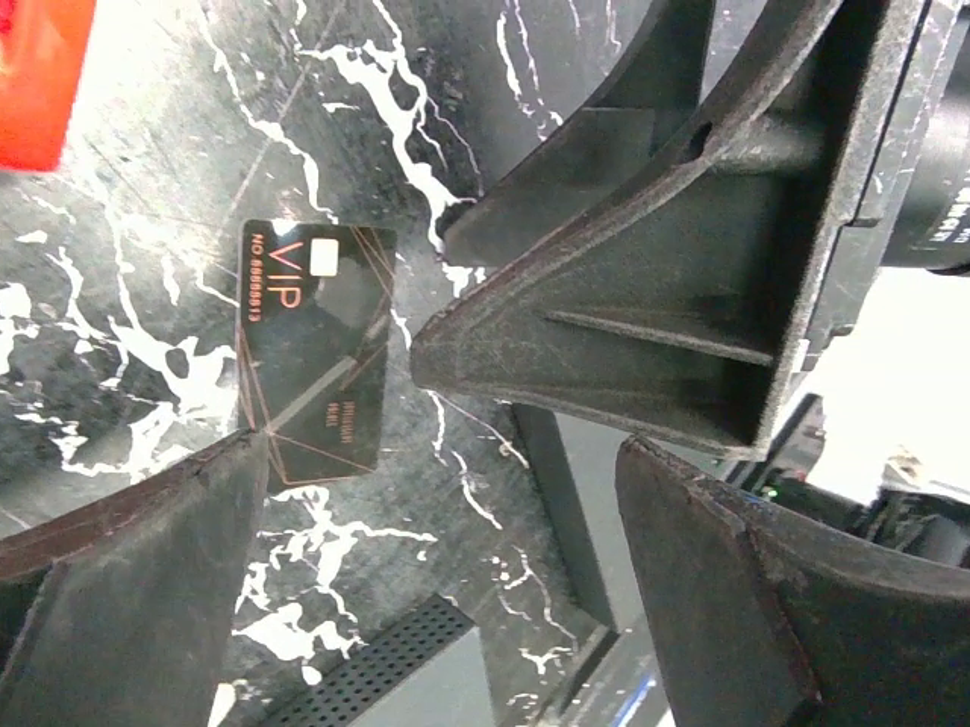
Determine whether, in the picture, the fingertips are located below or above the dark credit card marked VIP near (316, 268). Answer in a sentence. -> In the picture, the fingertips are below the dark credit card marked VIP near (316, 268).
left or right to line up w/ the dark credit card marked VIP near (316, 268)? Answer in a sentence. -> Horizontally, the dark credit card marked VIP is offset from the gripper to the left.
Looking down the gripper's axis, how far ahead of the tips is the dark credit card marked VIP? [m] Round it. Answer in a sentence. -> In the gripper's forward direction, the gap from the tips to the dark credit card marked VIP measures 0.07 m.
